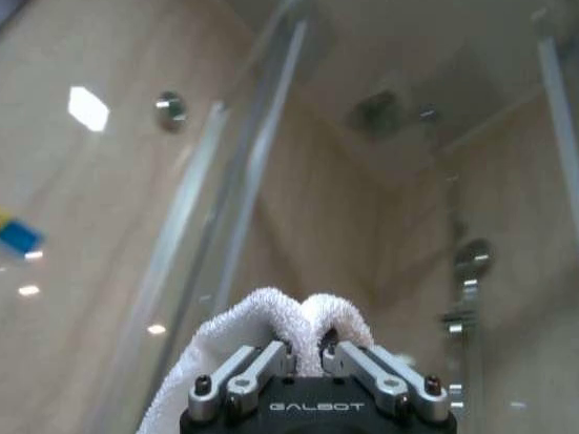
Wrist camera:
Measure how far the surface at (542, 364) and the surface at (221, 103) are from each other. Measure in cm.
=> Around 104.2 cm.
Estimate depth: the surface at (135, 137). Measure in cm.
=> Around 97.4 cm.
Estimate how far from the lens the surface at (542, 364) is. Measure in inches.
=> Around 31.1 in.
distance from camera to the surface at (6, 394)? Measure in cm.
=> Around 66.2 cm.
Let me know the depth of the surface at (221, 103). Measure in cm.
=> Around 115.6 cm.
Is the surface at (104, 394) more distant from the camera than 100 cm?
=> No.
